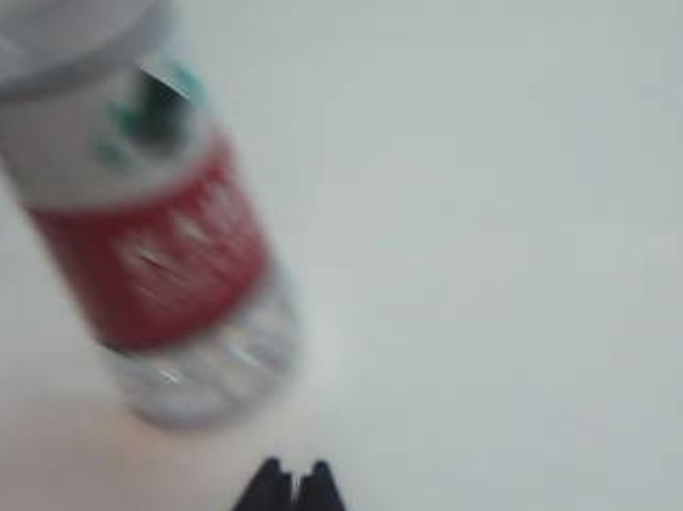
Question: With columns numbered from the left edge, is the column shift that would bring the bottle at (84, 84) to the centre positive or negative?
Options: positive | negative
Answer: positive

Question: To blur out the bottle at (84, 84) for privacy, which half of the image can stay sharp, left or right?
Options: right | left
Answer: right

